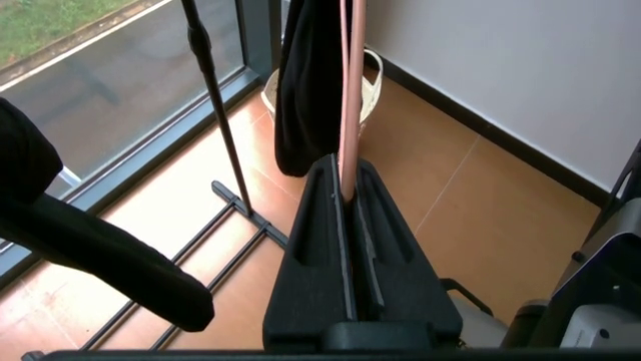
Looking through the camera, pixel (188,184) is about 4.3 feet away.
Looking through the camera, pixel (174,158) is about 4.4 feet away.
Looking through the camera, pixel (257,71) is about 4.9 feet away.
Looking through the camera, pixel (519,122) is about 4.5 feet away.
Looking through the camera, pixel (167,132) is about 4.4 feet away.
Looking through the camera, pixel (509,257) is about 4.1 feet away.
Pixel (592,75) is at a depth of 3.5 feet.
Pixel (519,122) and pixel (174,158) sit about 4.7 feet from each other.
